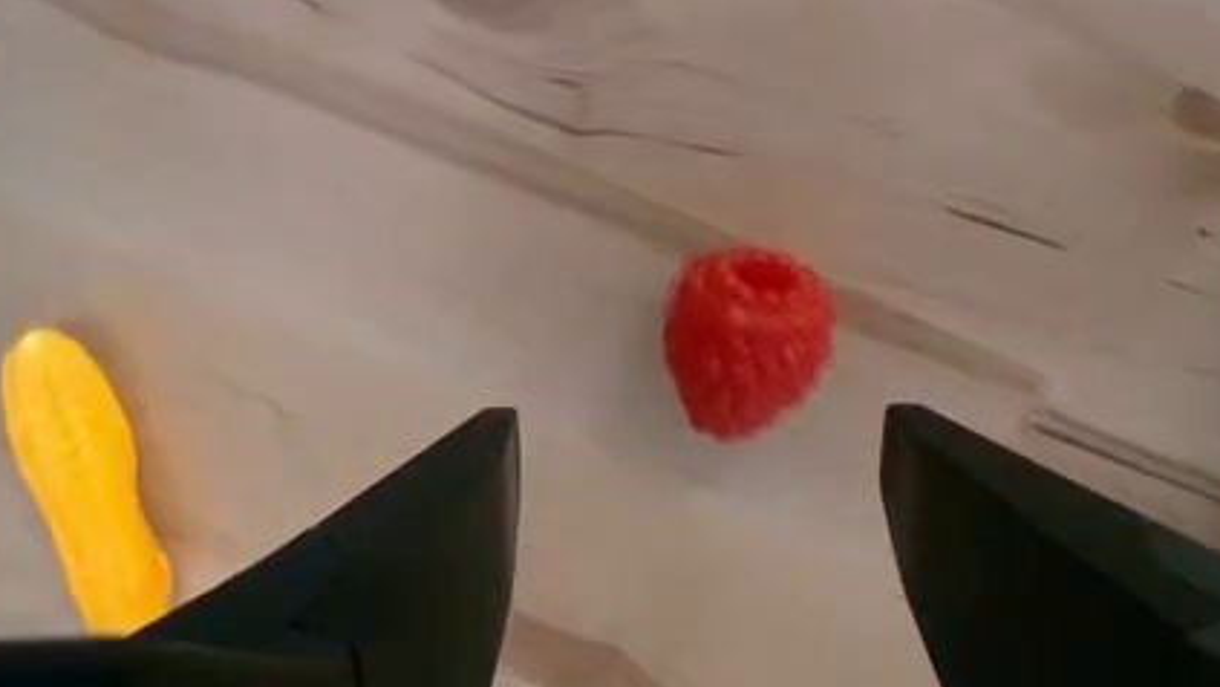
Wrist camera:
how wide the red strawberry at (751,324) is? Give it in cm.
2.2 centimetres.
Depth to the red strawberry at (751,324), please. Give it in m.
0.124 metres.
